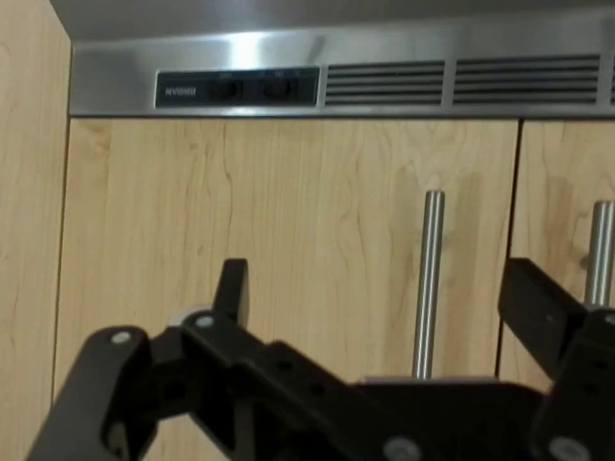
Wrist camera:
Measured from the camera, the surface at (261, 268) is 0.363 m away.
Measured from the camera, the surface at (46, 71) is 0.429 m away.
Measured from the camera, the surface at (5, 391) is 0.461 m away.
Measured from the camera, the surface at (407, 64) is 0.327 m away.
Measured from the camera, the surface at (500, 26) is 0.308 m away.
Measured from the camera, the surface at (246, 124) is 0.368 m away.
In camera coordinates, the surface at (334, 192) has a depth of 0.344 m.
